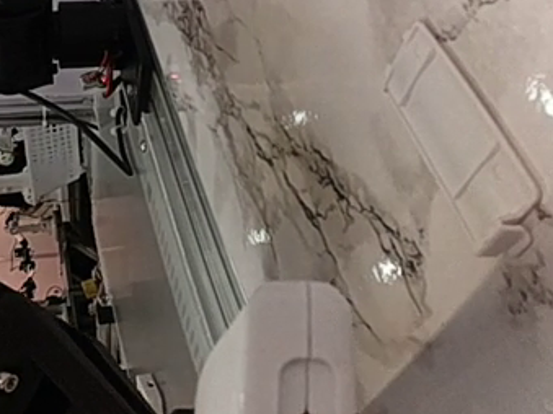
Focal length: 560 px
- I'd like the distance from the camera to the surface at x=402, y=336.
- 0.158 metres
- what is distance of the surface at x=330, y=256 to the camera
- 0.193 metres
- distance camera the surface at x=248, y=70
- 0.240 metres
